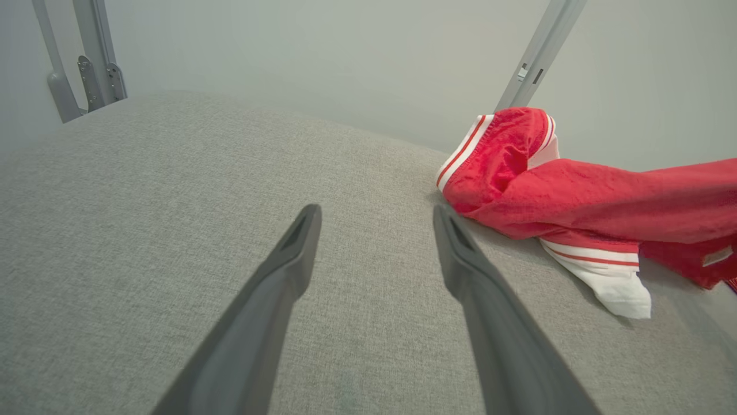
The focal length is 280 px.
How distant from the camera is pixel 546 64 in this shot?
63.0cm

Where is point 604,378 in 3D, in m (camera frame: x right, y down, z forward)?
(0.175, 0.132, 0.198)

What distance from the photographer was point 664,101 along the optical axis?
0.652 meters

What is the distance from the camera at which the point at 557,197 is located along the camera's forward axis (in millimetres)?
251

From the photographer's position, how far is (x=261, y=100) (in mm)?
719

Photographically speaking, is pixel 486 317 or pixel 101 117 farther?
pixel 101 117

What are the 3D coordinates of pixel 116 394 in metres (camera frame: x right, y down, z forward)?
(-0.125, 0.098, 0.133)

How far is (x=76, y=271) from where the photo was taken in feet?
0.552

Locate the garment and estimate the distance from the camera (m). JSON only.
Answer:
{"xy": [575, 196], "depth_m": 0.246}

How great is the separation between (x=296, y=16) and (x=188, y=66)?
30.6 centimetres

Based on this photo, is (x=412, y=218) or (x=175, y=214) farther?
(x=412, y=218)

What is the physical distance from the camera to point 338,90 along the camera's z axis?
0.693 m

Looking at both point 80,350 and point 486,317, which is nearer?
point 486,317

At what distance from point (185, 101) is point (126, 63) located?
0.514 m

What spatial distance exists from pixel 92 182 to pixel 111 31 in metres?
0.693

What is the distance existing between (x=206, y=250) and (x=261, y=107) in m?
0.282

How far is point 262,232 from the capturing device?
0.223 m

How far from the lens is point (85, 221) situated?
7.67 inches
